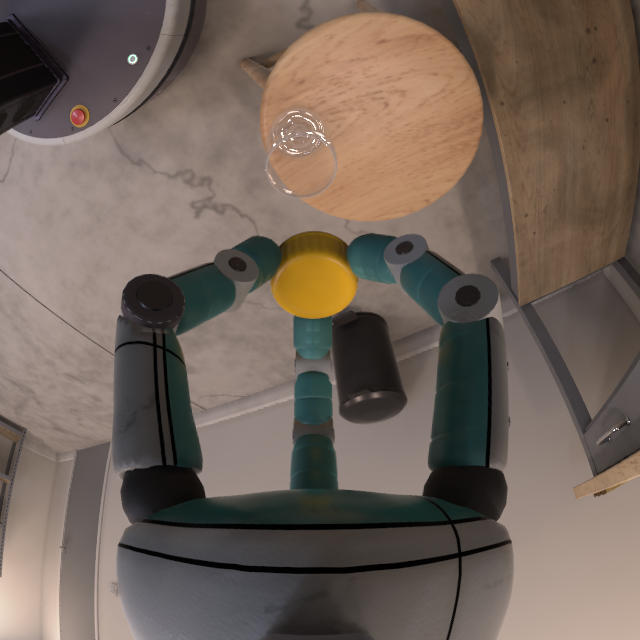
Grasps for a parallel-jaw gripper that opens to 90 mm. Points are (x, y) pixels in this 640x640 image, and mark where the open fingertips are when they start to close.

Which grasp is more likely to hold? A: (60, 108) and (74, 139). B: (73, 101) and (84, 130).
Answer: B

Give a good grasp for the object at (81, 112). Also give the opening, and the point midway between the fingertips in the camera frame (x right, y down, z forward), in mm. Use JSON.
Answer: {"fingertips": [[72, 100], [86, 131]], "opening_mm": 75, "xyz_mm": [-458, -388, 414]}

